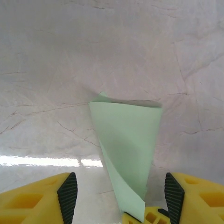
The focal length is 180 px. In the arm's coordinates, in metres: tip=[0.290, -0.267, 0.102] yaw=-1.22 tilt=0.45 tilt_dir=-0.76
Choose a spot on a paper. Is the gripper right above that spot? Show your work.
Paper: pixel (129, 140)
Where the gripper would land: (82, 128)
Gap right in the picture ≈ 0.048 m
Gap up in the picture ≈ -0.020 m
Picture right, in the arm's axes = (cos(yaw), sin(yaw)) = (cos(-1.22), sin(-1.22)) = (0.344, -0.939)
Picture up, in the arm's axes = (-sin(yaw), cos(yaw)) = (0.939, 0.344)
Move = gap right × picture right + gap up × picture up = 0.048 × (0.344, -0.939) + (-0.020) × (0.939, 0.344) = (-0.002, -0.052) m
Target = tip + move = (0.290, -0.267) + (-0.002, -0.052) = (0.288, -0.319) m
Distance to move = √((-0.002)² + (-0.052)²) = 0.052 m
Lined up (within 0.02 m)? 0.052 ≥ 0.02, so no
